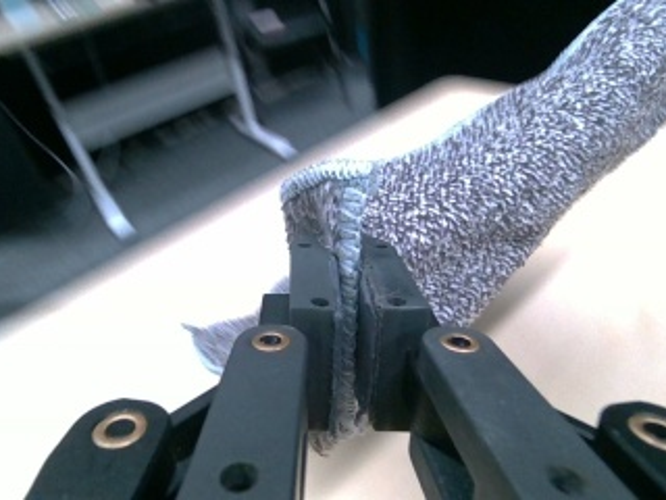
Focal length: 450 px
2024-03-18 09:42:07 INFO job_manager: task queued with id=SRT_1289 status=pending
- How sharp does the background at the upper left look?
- Blurry and out of focus
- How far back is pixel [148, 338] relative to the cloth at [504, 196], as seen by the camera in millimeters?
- 209 millimetres
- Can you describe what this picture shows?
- A black robotic gripper pinches the edge of a fuzzy grey cloth above a pale tabletop, with metal furniture legs on a dark floor in the background.
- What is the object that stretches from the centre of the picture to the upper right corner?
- A fuzzy grey cloth
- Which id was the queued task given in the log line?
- The queued task was given the id SRT_1289.
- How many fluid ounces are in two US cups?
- 16 fluid ounces
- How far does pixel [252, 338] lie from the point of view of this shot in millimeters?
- 72 millimetres
